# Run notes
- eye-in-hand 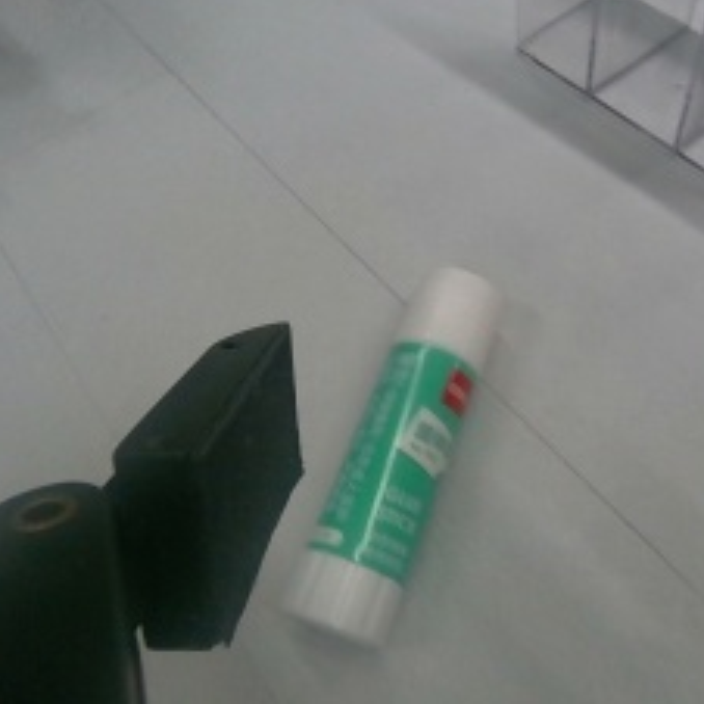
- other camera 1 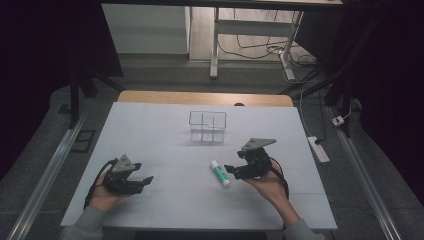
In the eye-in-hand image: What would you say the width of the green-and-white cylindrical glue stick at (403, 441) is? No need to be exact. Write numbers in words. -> twenty-four millimetres
